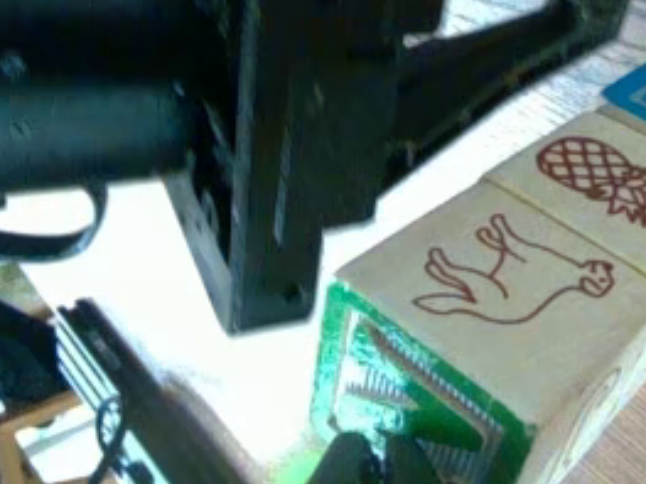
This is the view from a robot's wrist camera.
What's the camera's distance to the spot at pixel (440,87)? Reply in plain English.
The spot at pixel (440,87) sits about 15.7 cm away.
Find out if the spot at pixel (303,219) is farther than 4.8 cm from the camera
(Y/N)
Y
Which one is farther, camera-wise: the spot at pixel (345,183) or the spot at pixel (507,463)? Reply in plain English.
Probably the spot at pixel (345,183).
